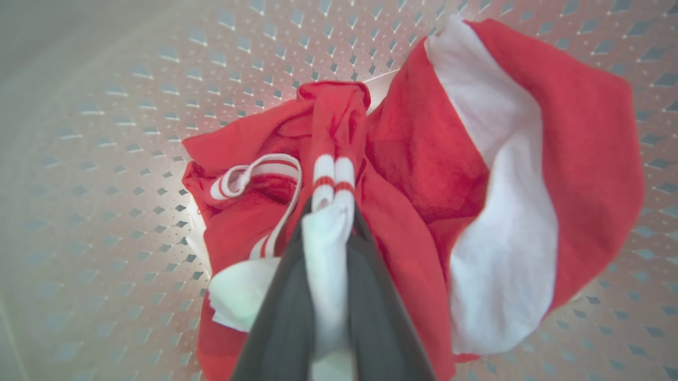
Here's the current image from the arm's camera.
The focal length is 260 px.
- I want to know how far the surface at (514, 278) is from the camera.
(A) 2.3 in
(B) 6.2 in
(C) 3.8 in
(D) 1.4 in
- C
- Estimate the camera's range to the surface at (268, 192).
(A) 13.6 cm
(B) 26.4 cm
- A
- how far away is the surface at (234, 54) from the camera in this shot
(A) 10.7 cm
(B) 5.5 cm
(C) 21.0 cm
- A
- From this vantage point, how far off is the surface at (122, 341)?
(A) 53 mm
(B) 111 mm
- B
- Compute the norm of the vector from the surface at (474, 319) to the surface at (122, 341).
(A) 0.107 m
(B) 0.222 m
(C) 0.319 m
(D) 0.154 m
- D
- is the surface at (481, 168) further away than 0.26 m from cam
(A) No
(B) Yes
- A
